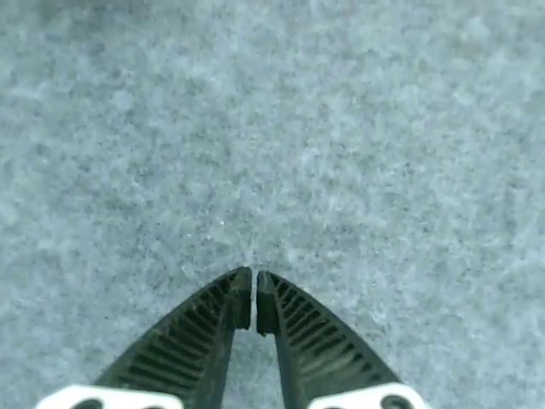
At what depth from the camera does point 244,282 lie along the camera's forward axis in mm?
112

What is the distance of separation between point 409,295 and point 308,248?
3.9 centimetres

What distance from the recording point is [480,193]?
0.139m

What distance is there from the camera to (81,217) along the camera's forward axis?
5.53 inches

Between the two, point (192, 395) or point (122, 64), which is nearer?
point (192, 395)

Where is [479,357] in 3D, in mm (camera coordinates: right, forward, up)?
(67, 131, -52)

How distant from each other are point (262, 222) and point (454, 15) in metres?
0.110

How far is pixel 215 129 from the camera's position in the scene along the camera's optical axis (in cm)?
14.4

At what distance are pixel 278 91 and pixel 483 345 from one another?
4.56 inches

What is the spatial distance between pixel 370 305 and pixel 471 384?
4.2cm

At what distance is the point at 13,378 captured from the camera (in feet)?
0.434

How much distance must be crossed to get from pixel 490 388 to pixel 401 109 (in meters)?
0.102

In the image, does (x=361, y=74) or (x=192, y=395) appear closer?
(x=192, y=395)

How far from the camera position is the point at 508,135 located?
142 millimetres

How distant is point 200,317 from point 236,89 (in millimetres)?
87

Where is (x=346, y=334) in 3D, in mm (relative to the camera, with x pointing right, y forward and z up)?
(16, 93, -31)

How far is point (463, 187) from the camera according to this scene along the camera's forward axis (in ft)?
0.458

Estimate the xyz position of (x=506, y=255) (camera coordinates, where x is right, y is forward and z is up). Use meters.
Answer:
(0.079, 0.136, -0.018)

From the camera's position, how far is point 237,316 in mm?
109

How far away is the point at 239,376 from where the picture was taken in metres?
0.131
